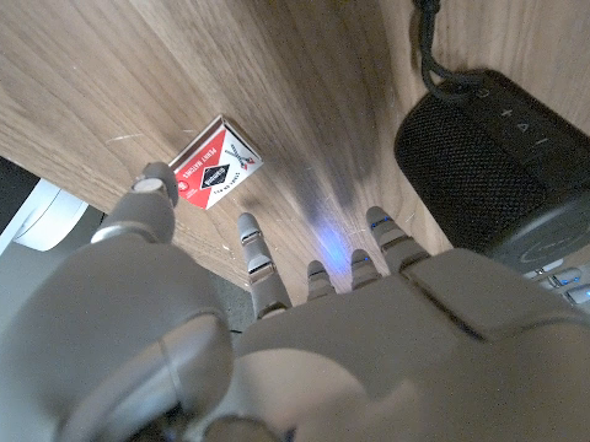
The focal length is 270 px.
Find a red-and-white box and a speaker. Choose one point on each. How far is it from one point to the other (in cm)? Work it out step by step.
Red-and-white box: at (219, 160), depth ~ 16.0 cm
Speaker: at (525, 189), depth ~ 12.4 cm
Offset across the image ~ 14.9 cm
Depth offset = 16.0 - 12.4 = 3.6 cm
Straight-line distance = sqrt(offset across the image**2 + depth offset**2) = sqrt(14.9**2 + 3.6**2) = 15.3 cm
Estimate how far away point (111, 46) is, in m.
0.12
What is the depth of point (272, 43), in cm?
13.4
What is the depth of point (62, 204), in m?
0.37
